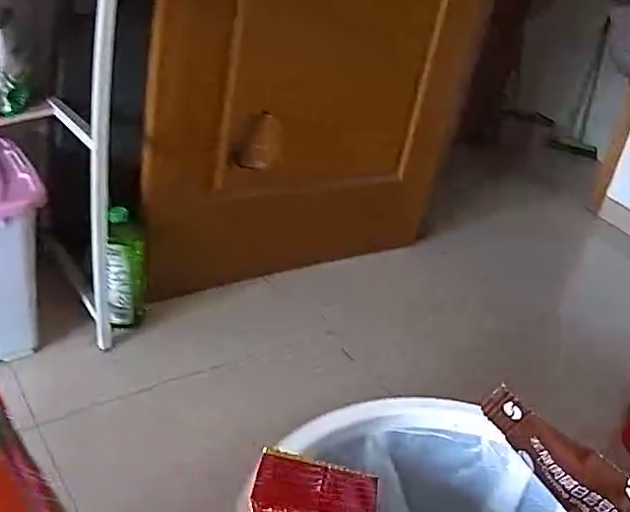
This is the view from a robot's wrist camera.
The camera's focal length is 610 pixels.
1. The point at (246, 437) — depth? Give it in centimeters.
Looks like 94.4 cm.
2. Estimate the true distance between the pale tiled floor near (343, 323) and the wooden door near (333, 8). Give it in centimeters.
65.9 cm
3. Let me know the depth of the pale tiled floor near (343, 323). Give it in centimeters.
Approximately 127.4 cm.
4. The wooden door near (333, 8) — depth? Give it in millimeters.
Close to 1142 mm.
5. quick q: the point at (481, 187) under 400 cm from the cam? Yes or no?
yes
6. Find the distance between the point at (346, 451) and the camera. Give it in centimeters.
I'd estimate 34.0 cm.
